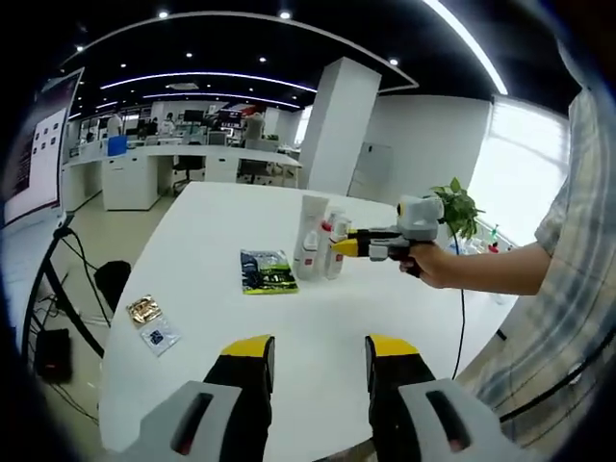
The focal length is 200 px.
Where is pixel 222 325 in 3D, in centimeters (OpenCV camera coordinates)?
(-15.9, 13.7, 29.6)

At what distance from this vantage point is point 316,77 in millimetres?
3449

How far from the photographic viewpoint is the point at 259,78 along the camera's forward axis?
3470 mm

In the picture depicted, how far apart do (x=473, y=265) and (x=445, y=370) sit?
22.1 cm

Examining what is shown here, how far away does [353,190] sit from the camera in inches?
150.93

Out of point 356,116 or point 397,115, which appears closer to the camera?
point 356,116

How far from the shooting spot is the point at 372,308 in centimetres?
43.1

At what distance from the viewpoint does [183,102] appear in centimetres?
400.7

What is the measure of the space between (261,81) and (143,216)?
15.246 feet

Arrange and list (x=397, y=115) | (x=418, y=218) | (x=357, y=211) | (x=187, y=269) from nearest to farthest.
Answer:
(x=418, y=218) < (x=187, y=269) < (x=357, y=211) < (x=397, y=115)

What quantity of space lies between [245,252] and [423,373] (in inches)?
19.06

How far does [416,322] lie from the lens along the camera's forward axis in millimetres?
411

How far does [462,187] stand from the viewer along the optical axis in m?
2.016

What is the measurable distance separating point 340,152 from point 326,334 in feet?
9.255

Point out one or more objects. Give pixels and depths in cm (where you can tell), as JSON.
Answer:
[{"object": "tube", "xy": [313, 214], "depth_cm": 42.6}, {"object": "held bottle", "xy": [334, 260]}, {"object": "green packet", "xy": [267, 271], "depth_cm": 44.9}, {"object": "small bottle", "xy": [307, 256], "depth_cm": 43.4}, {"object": "potted plant", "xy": [452, 202], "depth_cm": 87.6}]

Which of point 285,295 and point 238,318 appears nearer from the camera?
point 238,318

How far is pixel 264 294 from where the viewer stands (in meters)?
0.391

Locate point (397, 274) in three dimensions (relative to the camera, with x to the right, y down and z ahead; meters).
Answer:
(0.245, 0.095, 0.589)
